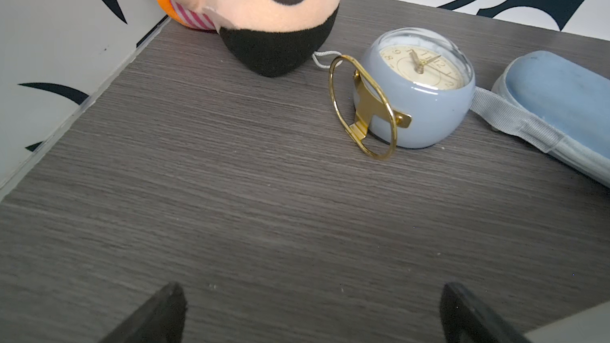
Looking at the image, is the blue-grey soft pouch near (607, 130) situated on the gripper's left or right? right
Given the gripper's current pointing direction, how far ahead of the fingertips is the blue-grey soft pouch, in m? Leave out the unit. 0.112
